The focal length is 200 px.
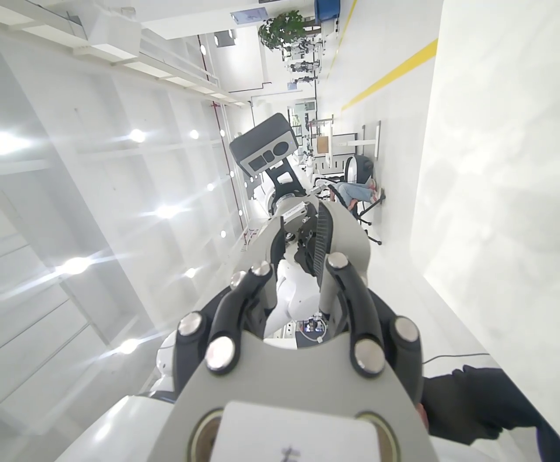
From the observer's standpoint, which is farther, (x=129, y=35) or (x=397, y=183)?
(x=129, y=35)

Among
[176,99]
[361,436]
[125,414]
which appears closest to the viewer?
[361,436]

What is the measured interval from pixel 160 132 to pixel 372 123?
5.154 m

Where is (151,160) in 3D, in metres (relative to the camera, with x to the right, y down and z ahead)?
(-3.459, -1.314, 4.627)

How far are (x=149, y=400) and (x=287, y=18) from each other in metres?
6.035

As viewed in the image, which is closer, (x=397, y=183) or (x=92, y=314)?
(x=397, y=183)

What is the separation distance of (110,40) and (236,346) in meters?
6.081

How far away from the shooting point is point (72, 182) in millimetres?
3314

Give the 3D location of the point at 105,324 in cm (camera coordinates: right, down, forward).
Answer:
(-364.0, 207.3, 371.8)

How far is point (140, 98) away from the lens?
4.588 meters

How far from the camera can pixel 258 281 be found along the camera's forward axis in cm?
8.4

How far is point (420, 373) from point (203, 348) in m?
0.071

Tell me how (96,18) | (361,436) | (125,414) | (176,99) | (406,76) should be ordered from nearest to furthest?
(361,436) → (125,414) → (406,76) → (96,18) → (176,99)

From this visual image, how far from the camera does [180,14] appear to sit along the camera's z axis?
389.1cm

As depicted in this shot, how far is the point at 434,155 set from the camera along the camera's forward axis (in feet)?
1.346

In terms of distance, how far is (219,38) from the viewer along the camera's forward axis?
604.6cm

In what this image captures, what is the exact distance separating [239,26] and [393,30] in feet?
13.628

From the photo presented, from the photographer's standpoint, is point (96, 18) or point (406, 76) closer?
point (406, 76)

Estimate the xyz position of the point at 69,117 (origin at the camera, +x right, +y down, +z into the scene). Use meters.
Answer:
(-4.005, -1.745, 3.424)

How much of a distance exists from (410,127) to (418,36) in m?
0.666

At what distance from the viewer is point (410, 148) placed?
178.6 cm

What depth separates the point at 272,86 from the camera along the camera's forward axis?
671.4 cm

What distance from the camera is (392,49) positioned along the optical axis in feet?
6.599
